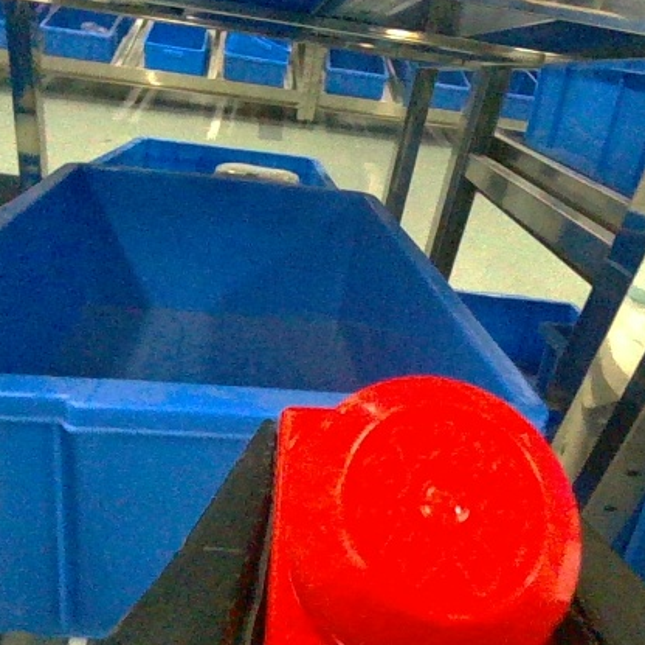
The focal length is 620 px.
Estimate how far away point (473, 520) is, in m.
0.062
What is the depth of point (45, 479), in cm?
29.2
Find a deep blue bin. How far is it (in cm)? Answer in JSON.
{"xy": [56, 391], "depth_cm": 27.6}
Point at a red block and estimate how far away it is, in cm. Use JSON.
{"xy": [425, 527], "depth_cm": 6.2}
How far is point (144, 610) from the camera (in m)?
0.061
